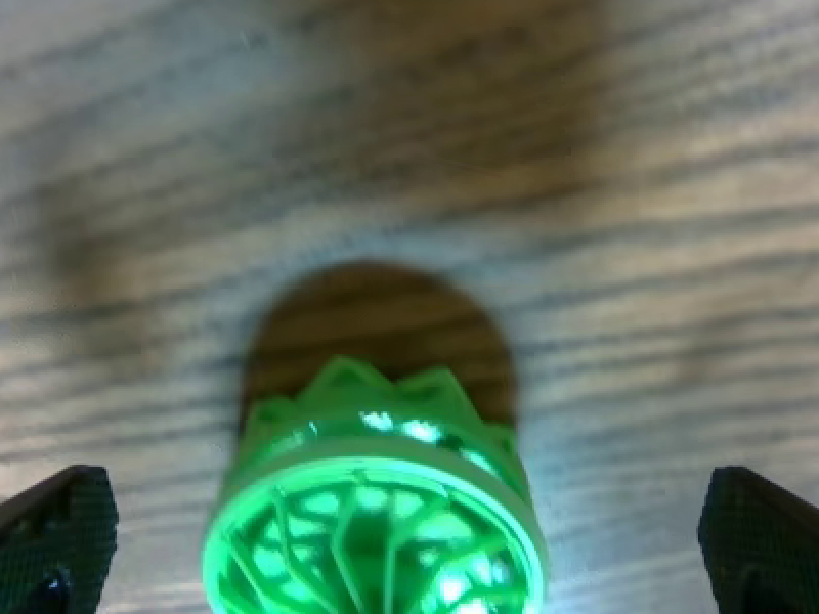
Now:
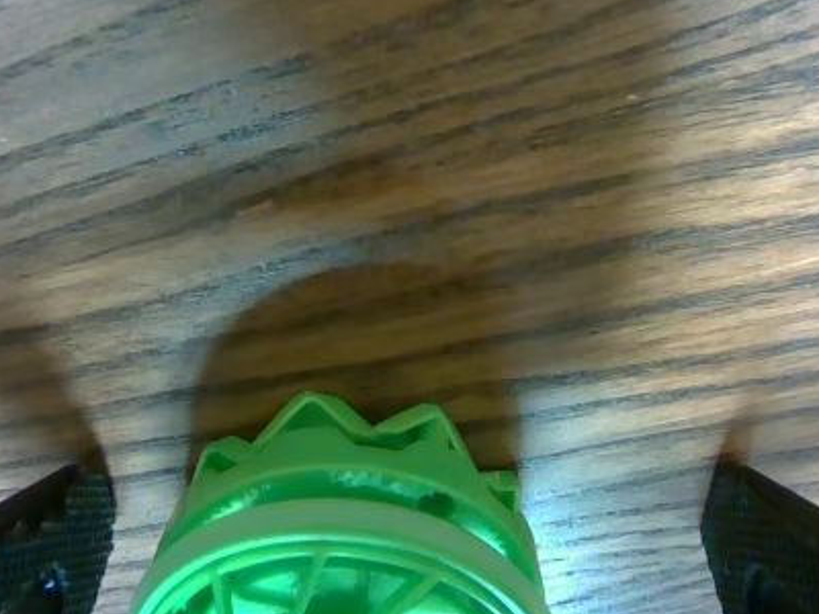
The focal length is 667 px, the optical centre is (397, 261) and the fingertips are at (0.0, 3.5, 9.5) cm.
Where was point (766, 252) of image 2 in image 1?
[717, 243]
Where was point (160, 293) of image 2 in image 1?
[222, 276]
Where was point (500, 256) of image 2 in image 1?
[500, 247]
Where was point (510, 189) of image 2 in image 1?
[507, 191]
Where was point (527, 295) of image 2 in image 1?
[521, 280]
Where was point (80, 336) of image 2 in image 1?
[156, 312]
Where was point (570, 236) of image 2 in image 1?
[556, 230]
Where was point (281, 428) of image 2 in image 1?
[319, 386]
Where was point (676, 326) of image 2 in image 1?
[644, 302]
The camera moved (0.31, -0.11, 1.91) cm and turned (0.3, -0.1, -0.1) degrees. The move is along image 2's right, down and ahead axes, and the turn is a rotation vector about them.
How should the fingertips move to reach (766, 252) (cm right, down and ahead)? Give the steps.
Same point in image 1: (717, 243)
Lens distortion: small
Corrected for the turn = (717, 243) rotated by (-0.3, 0.1, 0.1) degrees = (718, 247)
Disparity in x = 718 - 766 = -48 px
Pixels from centre = 718 - 397 = 321 px
Depth = (focal length * move right - pixels from centre * move ahead) / disparity = (667 * 0.31 - 321 * 1.91) / (-48) = (206.77 - 613.11) / (-48) = -406.34 / (-48) = 8.5 cm
Right of the camera = (x - centre x) * depth / focal length = (766 - 397) * 8.5 / 667 = 4.7 cm
Down from the camera = (y - centre y) * depth / focal length = (252 - 261) * 8.5 / 667 = -0.1 cm
Offset = (right, down, depth) - fingertips = (4.7, -0.1, 8.5) - (0.0, 3.5, 9.5) = (4.7, -3.6, -1.0) cm
Would the fingertips close on that exact spot? no
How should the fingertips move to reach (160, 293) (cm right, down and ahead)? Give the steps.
Same point in image 1: (222, 276)
Lens distortion: small
Corrected for the turn = (222, 276) rotated by (-0.3, 0.1, 0.1) degrees = (223, 279)
Disparity in x = 223 - 160 = 63 px
Pixels from centre = 223 - 397 = -174 px
Depth = (focal length * move right - pixels from centre * move ahead) / disparity = (667 * 0.31 - (-174) * 1.91) / 63 = (206.77 - (-332.34)) / 63 = 539.11 / 63 = 8.6 cm
Right of the camera = (x - centre x) * depth / focal length = (160 - 397) * 8.6 / 667 = -3.1 cm
Down from the camera = (y - centre y) * depth / focal length = (293 - 261) * 8.6 / 667 = 0.4 cm
Offset = (right, down, depth) - fingertips = (-3.1, 0.4, 8.6) - (0.0, 3.5, 9.5) = (-3.1, -3.1, -0.9) cm
Would the fingertips close on that exact spot? no
